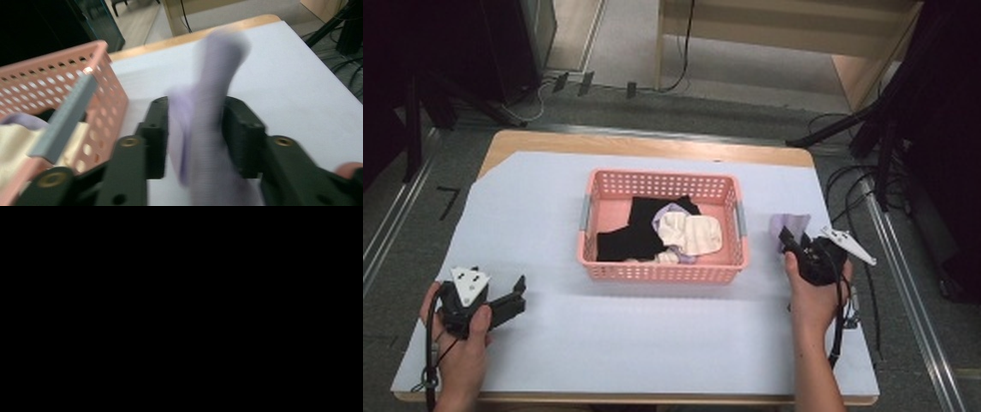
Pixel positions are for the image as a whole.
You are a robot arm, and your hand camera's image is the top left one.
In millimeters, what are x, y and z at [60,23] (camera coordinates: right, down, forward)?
(-773, -509, 1190)

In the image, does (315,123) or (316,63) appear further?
(316,63)

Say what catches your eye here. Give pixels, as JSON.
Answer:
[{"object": "pale lilac fabric sock", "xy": [210, 128]}]

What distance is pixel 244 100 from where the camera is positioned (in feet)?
0.652

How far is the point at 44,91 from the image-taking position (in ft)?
0.831

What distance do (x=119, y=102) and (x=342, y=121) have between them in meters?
0.222

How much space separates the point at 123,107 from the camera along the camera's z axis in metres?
0.234

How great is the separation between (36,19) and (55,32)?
111 mm

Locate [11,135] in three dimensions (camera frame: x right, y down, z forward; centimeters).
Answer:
(-17.9, 3.5, 19.6)

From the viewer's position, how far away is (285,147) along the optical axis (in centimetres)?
6.6

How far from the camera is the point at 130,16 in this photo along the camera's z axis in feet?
9.210

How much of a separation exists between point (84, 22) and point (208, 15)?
130.9 centimetres

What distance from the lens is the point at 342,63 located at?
106.8 cm

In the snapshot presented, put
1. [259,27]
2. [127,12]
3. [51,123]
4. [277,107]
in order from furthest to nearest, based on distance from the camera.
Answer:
[127,12], [259,27], [277,107], [51,123]

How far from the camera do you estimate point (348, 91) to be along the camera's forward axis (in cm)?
17.3

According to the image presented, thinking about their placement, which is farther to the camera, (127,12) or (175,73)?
(127,12)

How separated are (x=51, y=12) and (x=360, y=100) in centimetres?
176.2

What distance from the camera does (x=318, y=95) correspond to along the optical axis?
178 mm
